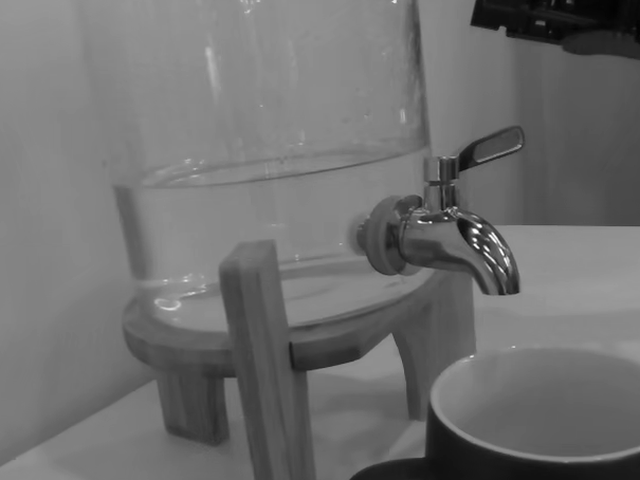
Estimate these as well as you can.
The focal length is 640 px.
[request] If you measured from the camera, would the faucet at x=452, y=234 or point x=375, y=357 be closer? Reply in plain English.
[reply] Comparing the faucet at x=452, y=234 and point x=375, y=357, the smaller distance from the camera belongs to the faucet at x=452, y=234.
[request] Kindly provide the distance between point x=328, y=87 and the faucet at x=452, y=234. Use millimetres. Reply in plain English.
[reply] The segment joining point x=328, y=87 and the faucet at x=452, y=234 has a length of 72 millimetres.
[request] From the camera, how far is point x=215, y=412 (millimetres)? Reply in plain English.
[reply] The image puts point x=215, y=412 at a depth of 370 millimetres.
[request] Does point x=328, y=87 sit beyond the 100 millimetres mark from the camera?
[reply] yes
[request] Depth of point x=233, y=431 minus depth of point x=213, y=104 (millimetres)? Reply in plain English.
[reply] Behind point x=213, y=104, at a greater camera distance, sits point x=233, y=431, by 135 millimetres.
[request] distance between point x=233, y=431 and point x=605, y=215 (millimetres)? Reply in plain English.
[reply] A straight line from point x=233, y=431 to point x=605, y=215 would be 1022 millimetres long.
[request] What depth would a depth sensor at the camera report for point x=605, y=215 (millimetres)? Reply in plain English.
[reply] From the lens, point x=605, y=215 is about 1209 millimetres away.
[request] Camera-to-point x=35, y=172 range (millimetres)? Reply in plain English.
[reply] Seen from the camera, point x=35, y=172 lies at a depth of 395 millimetres.
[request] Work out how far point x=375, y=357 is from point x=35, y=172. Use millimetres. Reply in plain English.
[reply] A straight line from point x=375, y=357 to point x=35, y=172 would be 255 millimetres long.
